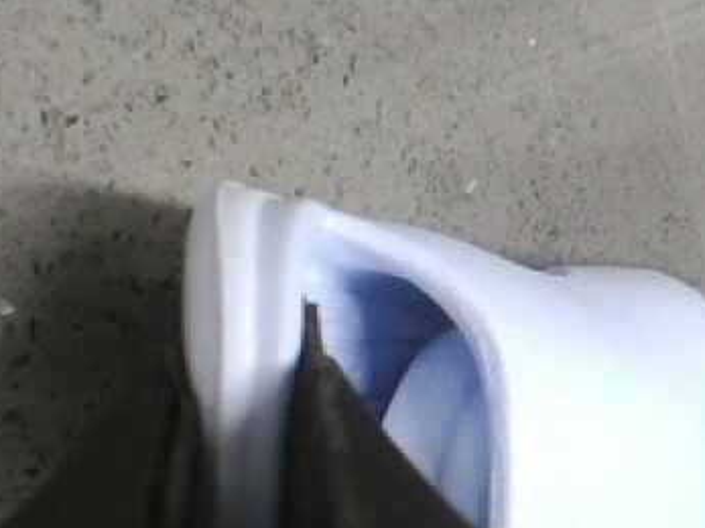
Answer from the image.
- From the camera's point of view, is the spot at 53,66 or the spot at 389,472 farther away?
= spot at 53,66
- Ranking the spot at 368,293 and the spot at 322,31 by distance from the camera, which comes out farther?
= spot at 322,31
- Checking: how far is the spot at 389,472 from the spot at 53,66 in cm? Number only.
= 11
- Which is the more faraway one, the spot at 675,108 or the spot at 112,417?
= spot at 675,108
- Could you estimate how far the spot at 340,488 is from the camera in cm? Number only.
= 9
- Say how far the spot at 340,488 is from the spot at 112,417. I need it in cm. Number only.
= 3
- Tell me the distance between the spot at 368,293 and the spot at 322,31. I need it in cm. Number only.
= 8
